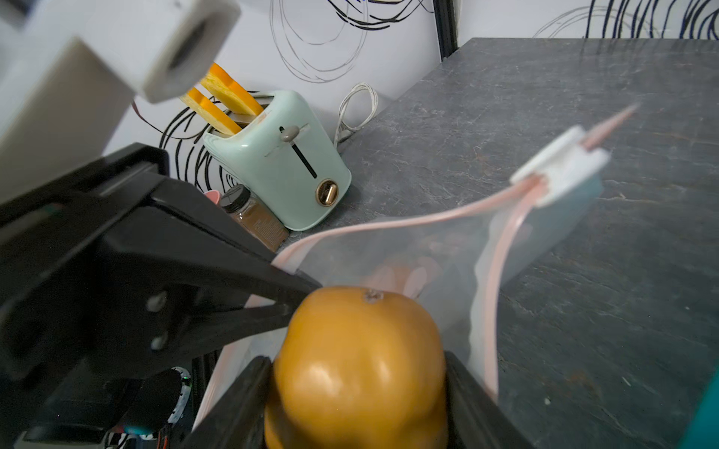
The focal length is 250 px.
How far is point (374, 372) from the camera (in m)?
0.065
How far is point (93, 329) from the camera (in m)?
0.082
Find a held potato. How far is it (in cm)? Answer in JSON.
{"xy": [358, 341], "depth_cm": 6.9}
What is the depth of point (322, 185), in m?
0.358
